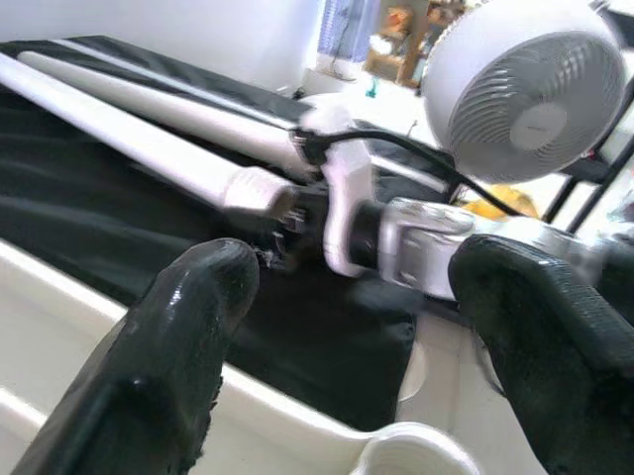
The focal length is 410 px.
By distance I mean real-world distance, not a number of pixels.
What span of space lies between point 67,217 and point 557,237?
0.348 m

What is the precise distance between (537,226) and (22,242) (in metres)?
0.341

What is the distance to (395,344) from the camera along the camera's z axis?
0.279 m

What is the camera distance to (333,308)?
29.2 cm

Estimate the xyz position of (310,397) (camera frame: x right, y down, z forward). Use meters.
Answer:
(-0.005, 0.093, 0.226)

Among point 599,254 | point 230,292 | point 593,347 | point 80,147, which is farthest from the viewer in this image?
point 80,147

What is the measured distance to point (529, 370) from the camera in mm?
72

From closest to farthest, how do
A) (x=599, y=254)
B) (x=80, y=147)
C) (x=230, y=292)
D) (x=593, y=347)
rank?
(x=593, y=347) → (x=230, y=292) → (x=599, y=254) → (x=80, y=147)

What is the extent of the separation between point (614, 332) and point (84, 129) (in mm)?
430

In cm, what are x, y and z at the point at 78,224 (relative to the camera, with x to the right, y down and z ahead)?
(-18.6, -0.8, 30.4)

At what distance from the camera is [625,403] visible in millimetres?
55

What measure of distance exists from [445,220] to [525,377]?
0.616 ft

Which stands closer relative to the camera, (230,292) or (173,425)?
(173,425)

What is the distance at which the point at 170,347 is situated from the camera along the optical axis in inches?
2.37

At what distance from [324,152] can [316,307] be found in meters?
0.110

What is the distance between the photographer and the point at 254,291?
0.328 feet

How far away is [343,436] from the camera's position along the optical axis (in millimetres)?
190

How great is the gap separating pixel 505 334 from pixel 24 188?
14.84 inches

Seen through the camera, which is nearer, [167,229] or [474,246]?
[474,246]

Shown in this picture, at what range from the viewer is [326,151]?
0.842 feet

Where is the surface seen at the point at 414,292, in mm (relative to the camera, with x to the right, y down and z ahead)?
(78, 48, 329)

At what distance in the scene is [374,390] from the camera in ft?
0.793
